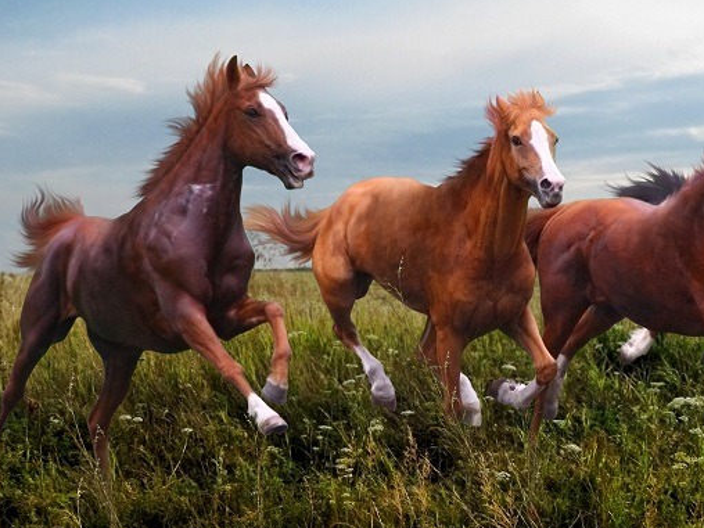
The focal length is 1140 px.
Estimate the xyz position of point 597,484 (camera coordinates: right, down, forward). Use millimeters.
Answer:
(1612, 1448, 7366)

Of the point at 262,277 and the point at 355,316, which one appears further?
the point at 262,277

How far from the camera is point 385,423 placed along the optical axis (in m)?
8.95

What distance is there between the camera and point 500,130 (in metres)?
7.06

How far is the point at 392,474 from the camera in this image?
7.49 metres

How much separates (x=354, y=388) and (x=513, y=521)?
259 cm

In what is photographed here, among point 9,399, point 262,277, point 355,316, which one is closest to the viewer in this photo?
point 9,399

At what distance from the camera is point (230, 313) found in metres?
6.98

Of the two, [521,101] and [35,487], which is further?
[35,487]

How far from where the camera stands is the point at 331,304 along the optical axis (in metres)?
8.50

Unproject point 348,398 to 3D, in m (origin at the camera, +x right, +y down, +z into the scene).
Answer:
(-0.03, 1.09, 9.25)

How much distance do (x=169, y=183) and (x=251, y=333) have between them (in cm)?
457

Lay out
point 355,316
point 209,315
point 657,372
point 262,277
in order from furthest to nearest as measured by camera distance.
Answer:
1. point 262,277
2. point 355,316
3. point 657,372
4. point 209,315

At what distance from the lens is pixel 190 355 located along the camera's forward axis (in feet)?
34.7

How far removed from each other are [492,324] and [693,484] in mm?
1742

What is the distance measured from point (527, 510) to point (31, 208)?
4423 mm

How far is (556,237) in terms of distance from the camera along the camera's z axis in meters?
8.49

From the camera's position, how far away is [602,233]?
811 cm

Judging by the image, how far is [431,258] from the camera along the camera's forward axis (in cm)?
752

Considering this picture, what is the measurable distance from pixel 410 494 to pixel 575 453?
4.30 ft

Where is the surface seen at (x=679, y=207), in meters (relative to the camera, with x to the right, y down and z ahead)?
(2.21, -0.39, 7.56)

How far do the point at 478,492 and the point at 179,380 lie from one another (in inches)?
144

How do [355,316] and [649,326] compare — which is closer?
[649,326]
